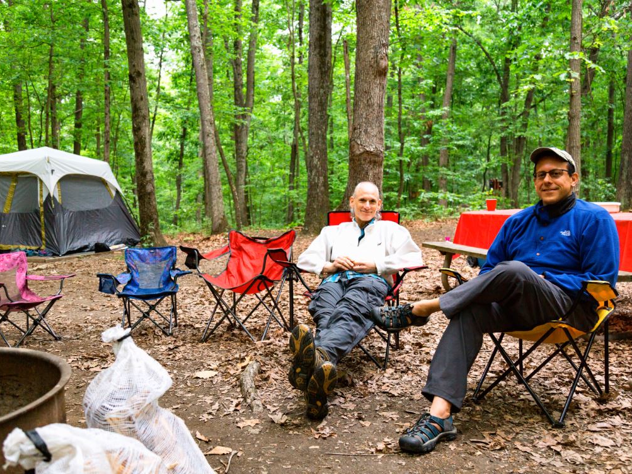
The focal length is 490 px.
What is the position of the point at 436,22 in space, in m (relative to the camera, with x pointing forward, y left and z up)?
(8.39, -2.08, 3.69)

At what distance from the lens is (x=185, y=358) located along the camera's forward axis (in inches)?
131

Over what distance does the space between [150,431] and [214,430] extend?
96cm

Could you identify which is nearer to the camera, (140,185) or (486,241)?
(486,241)

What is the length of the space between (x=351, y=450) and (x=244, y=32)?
439 inches

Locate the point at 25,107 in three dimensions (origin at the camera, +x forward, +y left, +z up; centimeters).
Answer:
(1220, 737, 328)

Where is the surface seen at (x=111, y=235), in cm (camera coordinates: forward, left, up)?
(868, 367, 3)

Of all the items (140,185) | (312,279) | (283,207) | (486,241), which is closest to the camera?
(486,241)

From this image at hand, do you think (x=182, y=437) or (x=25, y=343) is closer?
(x=182, y=437)

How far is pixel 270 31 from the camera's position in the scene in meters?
13.6

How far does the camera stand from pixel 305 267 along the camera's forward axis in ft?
10.5

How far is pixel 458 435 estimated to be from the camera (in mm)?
2195

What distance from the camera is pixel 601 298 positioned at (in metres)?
2.20

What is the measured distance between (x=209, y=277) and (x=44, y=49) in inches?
367

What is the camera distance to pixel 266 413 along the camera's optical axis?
8.11 feet

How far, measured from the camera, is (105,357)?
133 inches

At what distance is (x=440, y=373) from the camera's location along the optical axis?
2182mm

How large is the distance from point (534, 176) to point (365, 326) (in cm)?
122

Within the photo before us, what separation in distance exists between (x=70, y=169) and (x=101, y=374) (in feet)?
25.3

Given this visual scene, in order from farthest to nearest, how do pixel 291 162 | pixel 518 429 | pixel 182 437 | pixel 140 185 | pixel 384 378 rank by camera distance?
pixel 291 162, pixel 140 185, pixel 384 378, pixel 518 429, pixel 182 437

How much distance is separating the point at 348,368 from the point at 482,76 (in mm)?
13360

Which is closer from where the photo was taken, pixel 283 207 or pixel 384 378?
pixel 384 378

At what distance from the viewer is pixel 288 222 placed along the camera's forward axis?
1747 centimetres
